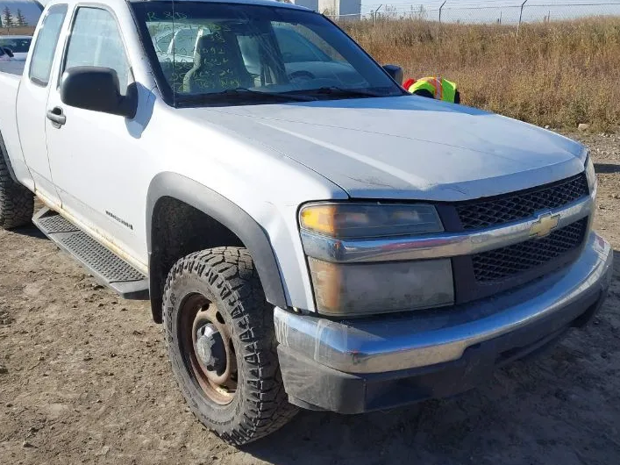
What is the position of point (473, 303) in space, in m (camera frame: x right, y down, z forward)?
(0.57, 0.24, 2.16)

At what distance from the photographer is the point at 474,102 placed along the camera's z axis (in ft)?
35.7

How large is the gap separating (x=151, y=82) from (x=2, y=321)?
6.10 feet

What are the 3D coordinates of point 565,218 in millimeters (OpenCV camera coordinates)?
(983, -53, 2396)

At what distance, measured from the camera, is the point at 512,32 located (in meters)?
15.9

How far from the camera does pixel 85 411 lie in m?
2.83

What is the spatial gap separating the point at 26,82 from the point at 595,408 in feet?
12.7

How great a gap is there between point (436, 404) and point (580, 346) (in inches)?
41.1

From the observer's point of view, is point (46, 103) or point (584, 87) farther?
point (584, 87)

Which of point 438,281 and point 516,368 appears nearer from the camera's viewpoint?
point 438,281

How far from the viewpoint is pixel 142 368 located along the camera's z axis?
10.5ft

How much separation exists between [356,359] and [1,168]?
3968mm

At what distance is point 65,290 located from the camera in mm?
4104

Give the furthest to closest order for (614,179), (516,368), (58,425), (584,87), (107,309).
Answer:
1. (584,87)
2. (614,179)
3. (107,309)
4. (516,368)
5. (58,425)

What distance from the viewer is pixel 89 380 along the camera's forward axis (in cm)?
308

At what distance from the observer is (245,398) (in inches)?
90.7

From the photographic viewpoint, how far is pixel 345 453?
2.58 meters

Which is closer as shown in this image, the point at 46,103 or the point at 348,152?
the point at 348,152

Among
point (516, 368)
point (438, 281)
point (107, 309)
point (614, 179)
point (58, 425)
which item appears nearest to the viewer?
point (438, 281)

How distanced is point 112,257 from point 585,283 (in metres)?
2.41

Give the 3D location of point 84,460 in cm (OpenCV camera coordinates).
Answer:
(-92, 92, 250)

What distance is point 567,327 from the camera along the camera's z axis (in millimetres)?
2536

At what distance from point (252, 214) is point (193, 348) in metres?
0.88
